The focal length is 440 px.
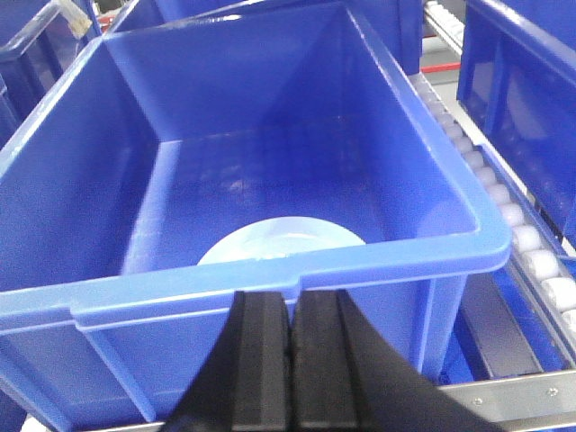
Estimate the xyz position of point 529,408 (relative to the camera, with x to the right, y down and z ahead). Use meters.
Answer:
(0.196, 0.168, 0.364)

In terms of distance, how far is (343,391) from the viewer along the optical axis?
7.8cm

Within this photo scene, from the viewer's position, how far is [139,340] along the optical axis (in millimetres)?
269

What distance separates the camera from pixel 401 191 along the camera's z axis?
0.395 m

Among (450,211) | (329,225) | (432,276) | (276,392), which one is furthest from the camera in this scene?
(329,225)

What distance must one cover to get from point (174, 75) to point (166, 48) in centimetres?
3.8

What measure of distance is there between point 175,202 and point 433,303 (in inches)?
15.17

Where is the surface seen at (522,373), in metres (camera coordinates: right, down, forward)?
(0.176, 0.130, 0.338)

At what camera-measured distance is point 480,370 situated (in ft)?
1.151

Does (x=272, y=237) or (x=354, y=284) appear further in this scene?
(x=272, y=237)

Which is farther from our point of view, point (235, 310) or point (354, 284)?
point (354, 284)

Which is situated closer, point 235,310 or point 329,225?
point 235,310

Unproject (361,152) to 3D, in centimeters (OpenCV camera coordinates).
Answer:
(9.4, -6.2, 57.3)

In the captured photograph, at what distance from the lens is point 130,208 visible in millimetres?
563

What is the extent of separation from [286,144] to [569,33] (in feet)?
1.260

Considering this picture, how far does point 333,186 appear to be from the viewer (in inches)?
21.75

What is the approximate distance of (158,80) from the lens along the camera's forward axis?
2.086 ft

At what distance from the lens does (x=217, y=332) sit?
270 millimetres

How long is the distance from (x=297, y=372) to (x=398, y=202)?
347 mm

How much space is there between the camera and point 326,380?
80 millimetres

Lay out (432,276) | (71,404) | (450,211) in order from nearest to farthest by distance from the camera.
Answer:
(432,276), (450,211), (71,404)

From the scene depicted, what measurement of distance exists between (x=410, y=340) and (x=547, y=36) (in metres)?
0.333

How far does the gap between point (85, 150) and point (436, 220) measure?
38.0 centimetres
